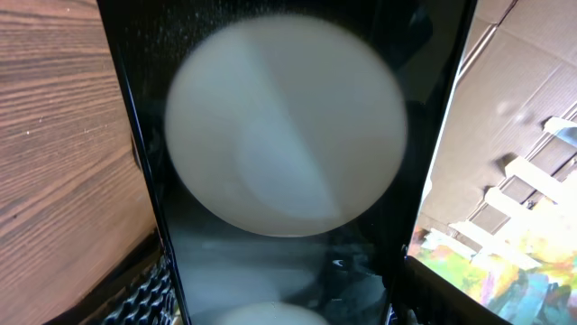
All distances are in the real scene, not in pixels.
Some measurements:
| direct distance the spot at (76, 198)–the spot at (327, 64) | 25.5 cm |
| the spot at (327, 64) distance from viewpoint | 6.2 cm |
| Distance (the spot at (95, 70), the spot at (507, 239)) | 121.9 cm |
